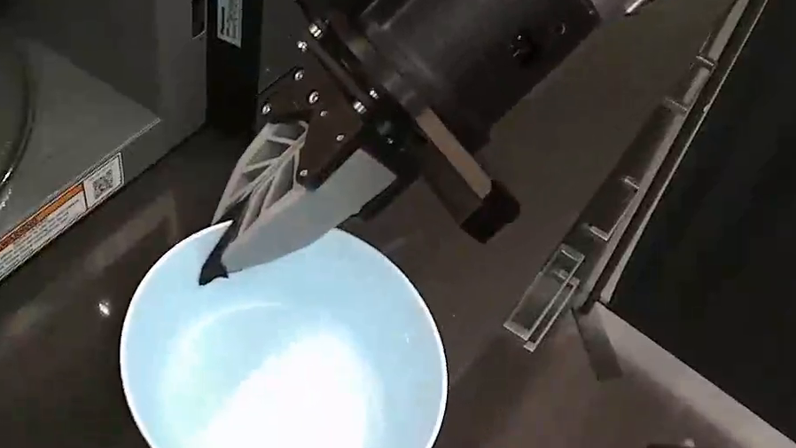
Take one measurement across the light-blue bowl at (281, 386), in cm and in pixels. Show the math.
Actual size ≈ 12.1 cm
Edges: (120, 368), (446, 383)
Size in the image = √((446 - 120)² + (383 - 368)²) = 326 px
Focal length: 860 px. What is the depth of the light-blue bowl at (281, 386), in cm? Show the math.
Distance = focal length × actual size / size in the image = 860 × 12.1 / 326 = 31.9 cm
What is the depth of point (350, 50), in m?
0.284
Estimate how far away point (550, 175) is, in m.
0.627
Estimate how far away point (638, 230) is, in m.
1.411
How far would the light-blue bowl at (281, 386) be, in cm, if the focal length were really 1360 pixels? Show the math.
Distance = focal length × actual size / size in the image = 1360 × 12.1 / 326 = 50.5 cm
